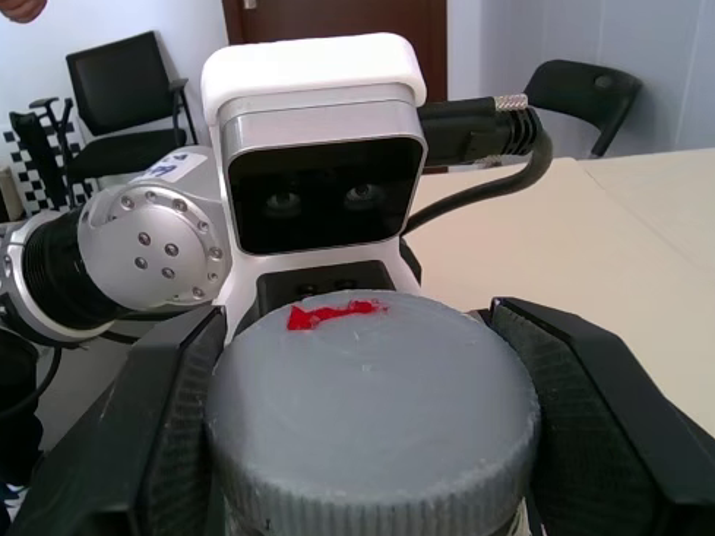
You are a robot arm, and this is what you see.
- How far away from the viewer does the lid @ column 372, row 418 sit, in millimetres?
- approx. 74 mm
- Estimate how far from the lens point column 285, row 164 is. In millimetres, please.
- approx. 115 mm
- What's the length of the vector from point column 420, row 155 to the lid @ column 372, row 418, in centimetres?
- approx. 6.4 cm
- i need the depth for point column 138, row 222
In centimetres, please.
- approx. 22.0 cm
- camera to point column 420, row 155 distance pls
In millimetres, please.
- approx. 121 mm
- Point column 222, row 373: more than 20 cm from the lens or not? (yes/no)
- no
